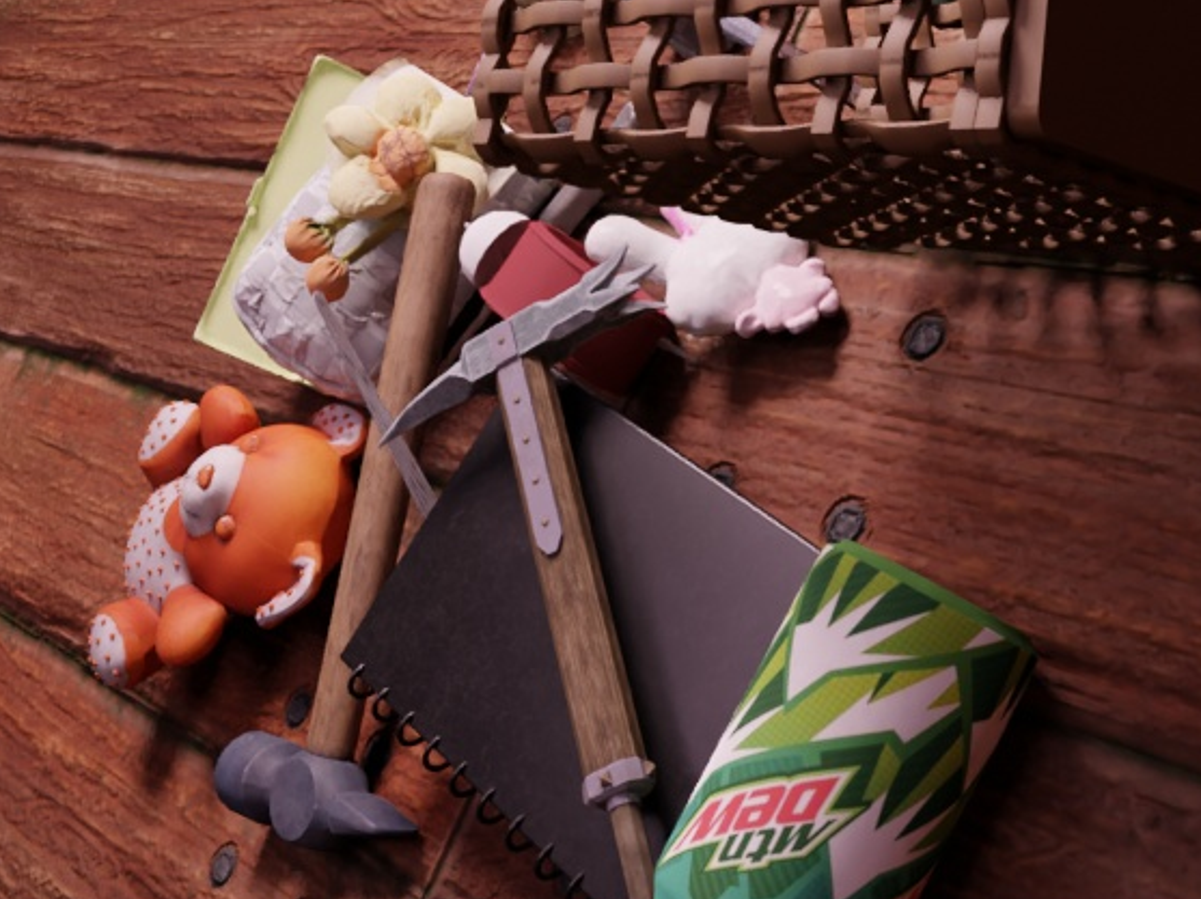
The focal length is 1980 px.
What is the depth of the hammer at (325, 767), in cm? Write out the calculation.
Opposite edges: (427, 178), (367, 837)
Physical size across the line of sight ≈ 31.4 cm
Apparent size = √((427 − 367)² + (837 − 178)²) = 662 px
Distance = focal length × physical size ÷ apparent size = 1980 × 31.4 ÷ 662 = 93.9 cm
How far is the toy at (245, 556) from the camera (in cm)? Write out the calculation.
Opposite edges: (217, 385), (130, 689)
Physical size across the line of sight ≈ 16.7 cm
Apparent size = √((217 − 130)² + (689 − 385)²) = 316 px
Distance = focal length × physical size ÷ apparent size = 1980 × 16.7 ÷ 316 = 104.6 cm
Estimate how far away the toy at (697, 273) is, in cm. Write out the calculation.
Opposite edges: (584, 242), (840, 305)
Physical size across the line of sight ≈ 11.7 cm
Apparent size = √((840 − 584)² + (305 − 242)²) = 264 px
Distance = focal length × physical size ÷ apparent size = 1980 × 11.7 ÷ 264 = 87.8 cm
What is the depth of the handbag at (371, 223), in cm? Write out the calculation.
Opposite edges: (453, 86), (261, 354)
Physical size across the line of sight ≈ 17.1 cm
Apparent size = √((453 − 261)² + (354 − 86)²) = 330 px
Distance = focal length × physical size ÷ apparent size = 1980 × 17.1 ÷ 330 = 102.6 cm
